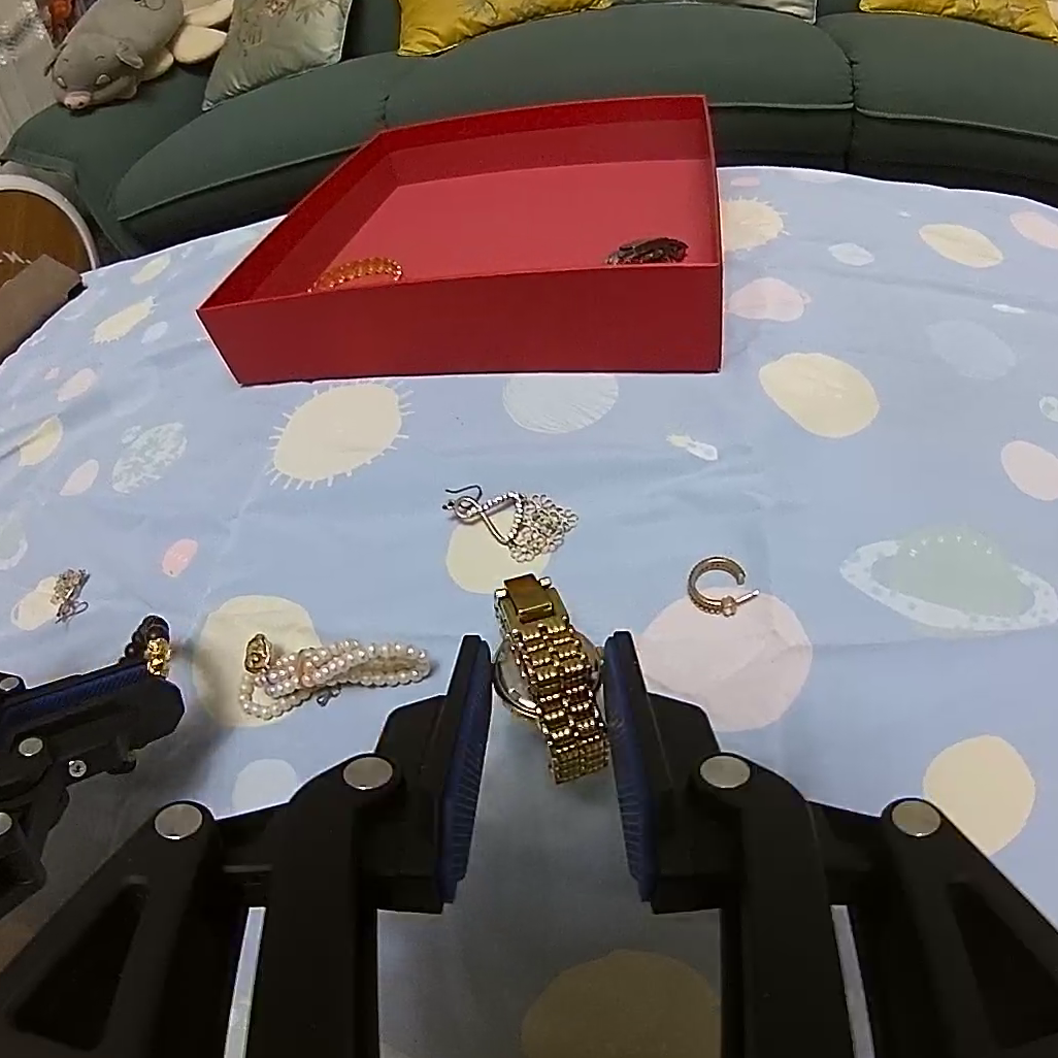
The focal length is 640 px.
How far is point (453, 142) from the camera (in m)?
0.41
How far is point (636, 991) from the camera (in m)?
0.11
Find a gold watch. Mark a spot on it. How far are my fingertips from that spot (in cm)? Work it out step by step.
Where the fingertips would meet: pixel (549, 661), depth ≈ 12.9 cm
Gold watch: pixel (552, 674), depth ≈ 11.6 cm
Forward = object depth - fingertip depth = 11.6 - 12.9 = -1.3 cm
Right of the fingertips ≈ 0.0 cm
Down from the fingertips ≈ -0.1 cm
Straight-line distance = √(forward² + right² + down²) = √((-1.3)² + 0.0² + (-0.1)²) = 1.3 cm
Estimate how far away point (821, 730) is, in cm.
14.5
